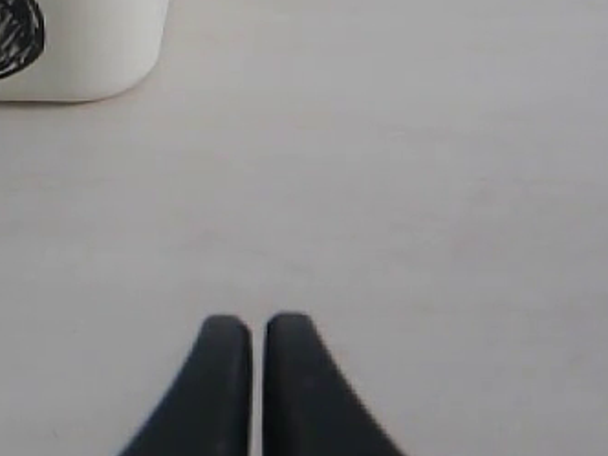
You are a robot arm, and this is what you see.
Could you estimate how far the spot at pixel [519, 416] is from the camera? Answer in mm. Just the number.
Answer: 342
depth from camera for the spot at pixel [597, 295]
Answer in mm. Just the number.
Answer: 391
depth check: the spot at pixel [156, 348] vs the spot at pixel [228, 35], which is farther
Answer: spot at pixel [228, 35]
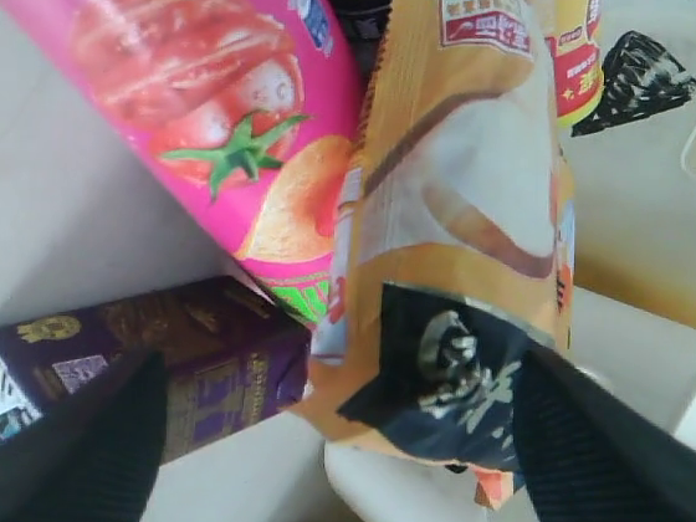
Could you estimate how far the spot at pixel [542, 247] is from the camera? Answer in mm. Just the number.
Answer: 150
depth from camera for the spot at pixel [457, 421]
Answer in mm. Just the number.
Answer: 123
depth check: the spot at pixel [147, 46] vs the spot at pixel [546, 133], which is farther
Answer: spot at pixel [546, 133]
